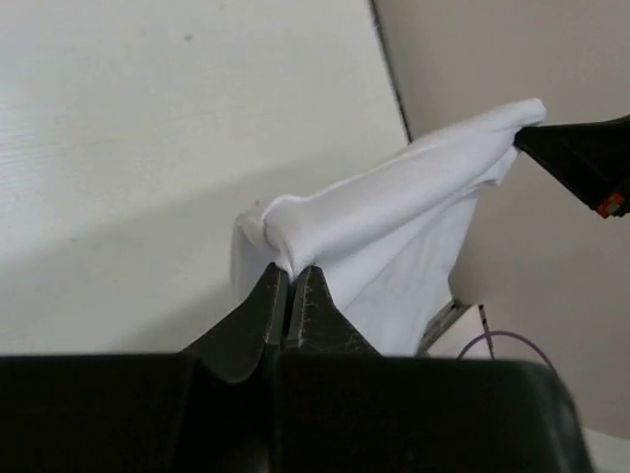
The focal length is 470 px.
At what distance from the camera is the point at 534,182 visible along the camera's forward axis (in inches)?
30.29

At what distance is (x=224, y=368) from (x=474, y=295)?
2.953ft

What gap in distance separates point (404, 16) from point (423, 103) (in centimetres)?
15.9

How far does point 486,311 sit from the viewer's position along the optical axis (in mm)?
900

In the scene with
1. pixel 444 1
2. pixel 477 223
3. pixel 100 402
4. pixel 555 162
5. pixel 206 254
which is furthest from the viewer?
pixel 477 223

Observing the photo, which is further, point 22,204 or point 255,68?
point 255,68

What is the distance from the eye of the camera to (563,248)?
770 millimetres

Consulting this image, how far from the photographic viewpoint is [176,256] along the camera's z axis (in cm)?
47.4

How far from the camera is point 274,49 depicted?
2.011ft

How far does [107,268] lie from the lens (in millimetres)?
425

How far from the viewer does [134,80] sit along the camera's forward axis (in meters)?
0.464

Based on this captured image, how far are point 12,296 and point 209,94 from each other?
0.288m

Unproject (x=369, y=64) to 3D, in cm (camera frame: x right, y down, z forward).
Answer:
(9.0, -28.6, 76.9)

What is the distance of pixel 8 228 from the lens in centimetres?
37.4

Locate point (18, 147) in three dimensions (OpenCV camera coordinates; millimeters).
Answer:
(-246, -73, 383)

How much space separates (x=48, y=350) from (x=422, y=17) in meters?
0.760

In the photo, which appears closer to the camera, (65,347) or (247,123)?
(65,347)

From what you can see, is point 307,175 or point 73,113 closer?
point 73,113

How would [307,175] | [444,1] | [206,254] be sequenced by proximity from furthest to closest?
1. [444,1]
2. [307,175]
3. [206,254]

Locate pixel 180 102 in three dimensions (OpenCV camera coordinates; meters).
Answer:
(-0.145, -0.144, 0.499)

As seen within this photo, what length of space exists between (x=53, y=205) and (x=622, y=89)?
2.387 ft

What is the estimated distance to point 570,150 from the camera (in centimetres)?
37.4
